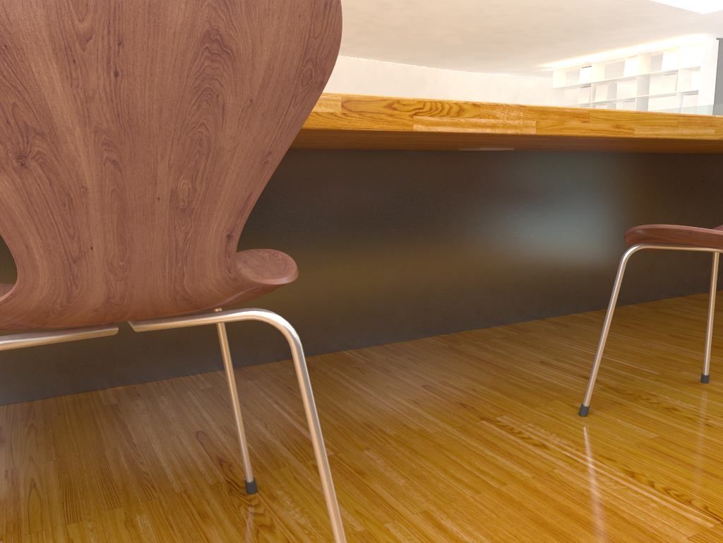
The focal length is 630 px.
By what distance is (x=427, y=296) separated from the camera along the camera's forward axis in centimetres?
188

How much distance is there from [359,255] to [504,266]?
534 millimetres

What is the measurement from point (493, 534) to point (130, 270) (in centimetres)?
62

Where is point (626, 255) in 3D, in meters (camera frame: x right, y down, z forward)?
(0.52, -0.03, 1.23)

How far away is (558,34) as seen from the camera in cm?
891

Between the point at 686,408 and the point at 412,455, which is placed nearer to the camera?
the point at 412,455

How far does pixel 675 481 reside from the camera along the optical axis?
1016mm

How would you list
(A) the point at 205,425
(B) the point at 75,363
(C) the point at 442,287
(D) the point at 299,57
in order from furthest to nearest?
(C) the point at 442,287 → (B) the point at 75,363 → (A) the point at 205,425 → (D) the point at 299,57

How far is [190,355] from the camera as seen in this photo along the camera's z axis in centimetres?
155

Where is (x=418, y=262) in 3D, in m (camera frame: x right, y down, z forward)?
(0.17, -0.03, 1.85)

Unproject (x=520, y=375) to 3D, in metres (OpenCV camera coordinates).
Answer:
(0.39, 0.26, 1.54)

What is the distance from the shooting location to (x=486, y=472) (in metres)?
1.05

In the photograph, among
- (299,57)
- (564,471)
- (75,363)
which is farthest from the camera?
(75,363)

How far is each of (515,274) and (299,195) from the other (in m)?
0.81

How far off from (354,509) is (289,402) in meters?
0.46

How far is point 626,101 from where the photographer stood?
10.2m

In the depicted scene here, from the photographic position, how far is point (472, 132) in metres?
0.98

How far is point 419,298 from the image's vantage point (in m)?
1.87

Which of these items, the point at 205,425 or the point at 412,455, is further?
the point at 205,425

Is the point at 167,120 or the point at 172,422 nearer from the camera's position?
the point at 167,120

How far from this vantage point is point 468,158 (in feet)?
6.17

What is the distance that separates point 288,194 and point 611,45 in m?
9.39

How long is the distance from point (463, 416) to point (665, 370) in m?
0.62
